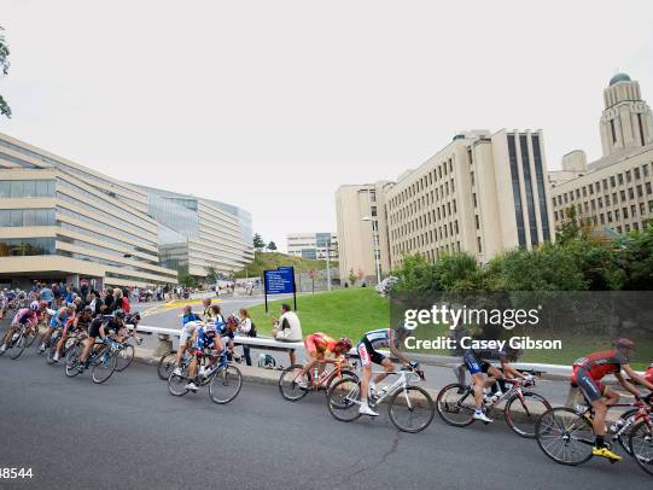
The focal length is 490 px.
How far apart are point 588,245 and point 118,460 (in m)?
31.7

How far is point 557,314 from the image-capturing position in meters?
28.1

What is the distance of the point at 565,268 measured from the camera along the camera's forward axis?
28509 mm

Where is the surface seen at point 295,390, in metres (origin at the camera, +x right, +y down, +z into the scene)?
(-0.68, 3.15, 10.51)

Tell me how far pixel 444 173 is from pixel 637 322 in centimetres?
5619

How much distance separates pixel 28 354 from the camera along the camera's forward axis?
16.3m

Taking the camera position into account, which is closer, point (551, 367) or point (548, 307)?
point (551, 367)

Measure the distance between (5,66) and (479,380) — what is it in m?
19.0

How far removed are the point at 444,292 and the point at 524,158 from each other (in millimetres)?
45611

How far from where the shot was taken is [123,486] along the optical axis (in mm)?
5790

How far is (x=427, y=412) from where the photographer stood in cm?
842

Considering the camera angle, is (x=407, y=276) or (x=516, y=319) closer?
(x=516, y=319)

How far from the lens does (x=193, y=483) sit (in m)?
5.92

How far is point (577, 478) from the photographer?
644 cm

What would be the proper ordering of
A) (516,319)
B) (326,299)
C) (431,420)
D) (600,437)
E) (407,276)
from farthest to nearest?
1. (326,299)
2. (407,276)
3. (516,319)
4. (431,420)
5. (600,437)

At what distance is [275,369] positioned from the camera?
516 inches

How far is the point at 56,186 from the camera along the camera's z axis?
67.0 meters

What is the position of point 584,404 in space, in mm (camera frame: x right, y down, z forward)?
(4572, 2830, 8623)

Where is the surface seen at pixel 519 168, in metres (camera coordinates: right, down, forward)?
(28.29, -11.24, 71.30)

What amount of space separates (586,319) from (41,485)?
27643mm

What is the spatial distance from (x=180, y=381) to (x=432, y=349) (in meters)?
11.4

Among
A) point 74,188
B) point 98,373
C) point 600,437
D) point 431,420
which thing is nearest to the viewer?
point 600,437
